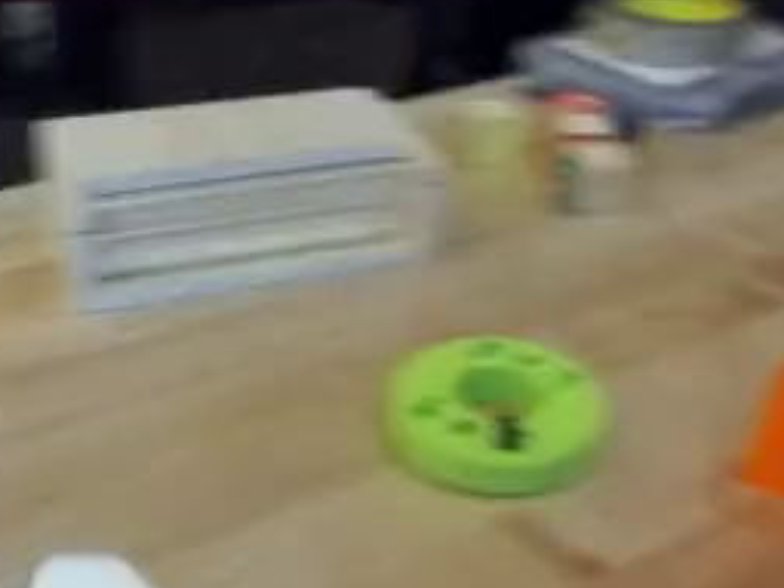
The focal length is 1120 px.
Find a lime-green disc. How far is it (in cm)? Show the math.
Position in the image: (493, 407)
Edge pixels: (385, 415), (607, 415)
Apparent size = 607 − 385 = 222 px
Actual size ≈ 8.9 cm
Distance from the camera = focal length × actual size ÷ apparent size = 1120 × 8.9 ÷ 222 = 44.9 cm
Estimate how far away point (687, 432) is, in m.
0.475
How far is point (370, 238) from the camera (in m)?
0.575
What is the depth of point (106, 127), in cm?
57.6
